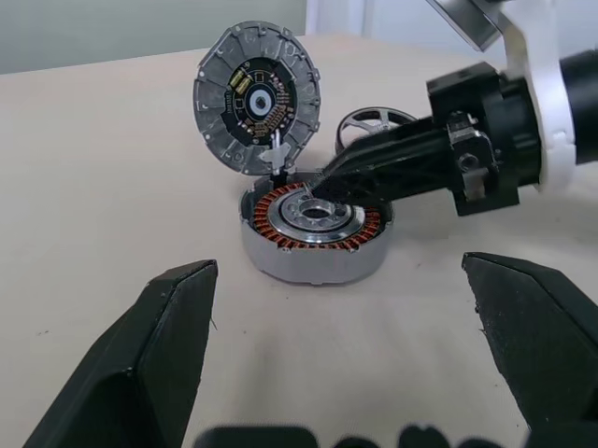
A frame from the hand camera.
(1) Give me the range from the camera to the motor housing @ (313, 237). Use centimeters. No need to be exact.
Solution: 18 cm
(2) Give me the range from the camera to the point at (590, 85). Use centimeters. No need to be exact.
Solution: 14 cm
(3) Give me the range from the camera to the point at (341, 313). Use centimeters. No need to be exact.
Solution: 18 cm
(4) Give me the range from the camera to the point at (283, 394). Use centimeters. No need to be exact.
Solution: 14 cm
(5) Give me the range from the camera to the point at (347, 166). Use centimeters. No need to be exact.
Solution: 17 cm
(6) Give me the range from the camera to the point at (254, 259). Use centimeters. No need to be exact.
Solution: 19 cm
